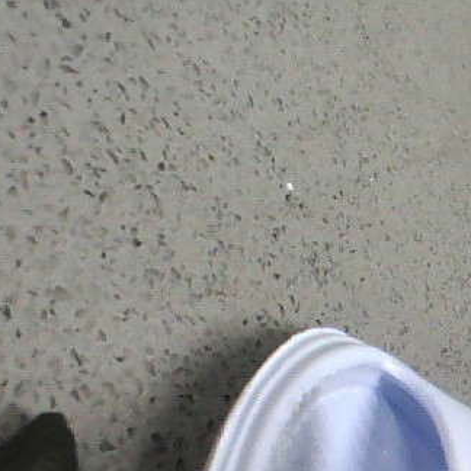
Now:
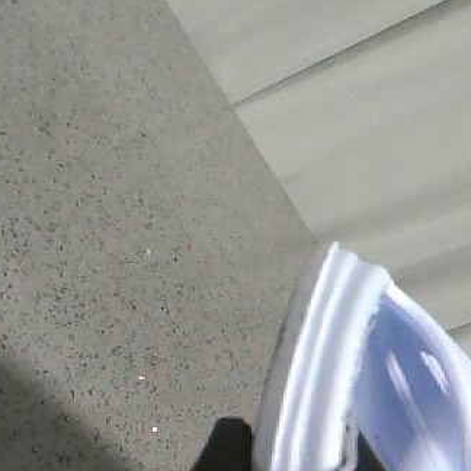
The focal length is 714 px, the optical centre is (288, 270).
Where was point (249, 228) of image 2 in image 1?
out of view
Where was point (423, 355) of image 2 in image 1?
moved
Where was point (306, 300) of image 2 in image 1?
moved
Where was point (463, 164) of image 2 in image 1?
out of view
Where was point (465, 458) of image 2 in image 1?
moved
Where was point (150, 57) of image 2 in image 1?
out of view
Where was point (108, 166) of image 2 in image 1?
out of view
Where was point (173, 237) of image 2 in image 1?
out of view
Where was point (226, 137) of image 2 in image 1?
out of view
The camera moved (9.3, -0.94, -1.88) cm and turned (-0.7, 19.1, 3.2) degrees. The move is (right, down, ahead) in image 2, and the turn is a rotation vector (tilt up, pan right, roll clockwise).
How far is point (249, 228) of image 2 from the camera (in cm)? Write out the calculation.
Same point in image 1: out of view, so can't triangulate
Depth: about 57.5 cm
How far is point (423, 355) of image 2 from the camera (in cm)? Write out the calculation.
Same point in image 1: it moved, so can't triangulate
Depth: about 15.8 cm
